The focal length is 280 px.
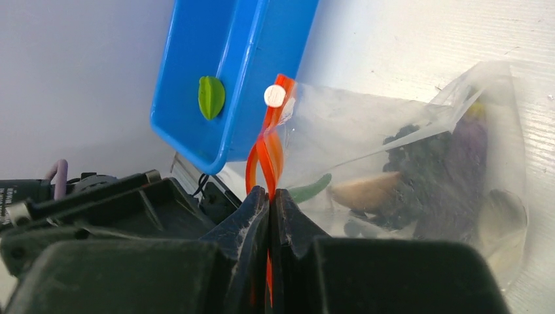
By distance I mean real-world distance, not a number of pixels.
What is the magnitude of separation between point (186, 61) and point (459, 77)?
500mm

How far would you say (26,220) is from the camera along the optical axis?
0.555 ft

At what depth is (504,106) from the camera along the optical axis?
0.899ft

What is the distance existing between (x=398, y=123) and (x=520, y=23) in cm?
14.7

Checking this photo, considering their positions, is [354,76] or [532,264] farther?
[354,76]

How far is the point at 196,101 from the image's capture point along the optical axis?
0.64 metres

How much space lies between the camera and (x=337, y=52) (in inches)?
16.62

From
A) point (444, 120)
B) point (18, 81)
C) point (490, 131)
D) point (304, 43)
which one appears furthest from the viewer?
point (18, 81)

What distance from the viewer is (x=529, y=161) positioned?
258 millimetres

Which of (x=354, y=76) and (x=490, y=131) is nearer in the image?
(x=490, y=131)

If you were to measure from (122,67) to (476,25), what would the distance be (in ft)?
2.09

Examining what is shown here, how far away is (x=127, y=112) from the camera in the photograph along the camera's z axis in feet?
2.17

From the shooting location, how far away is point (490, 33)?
286 millimetres

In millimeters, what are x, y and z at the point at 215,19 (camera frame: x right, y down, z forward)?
(-128, -293, 602)

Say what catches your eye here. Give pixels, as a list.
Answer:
- red zipper (268, 154)

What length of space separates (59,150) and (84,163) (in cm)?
5.9

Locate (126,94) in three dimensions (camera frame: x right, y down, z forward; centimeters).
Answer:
(-34.0, -14.0, 64.2)

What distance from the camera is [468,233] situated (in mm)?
286
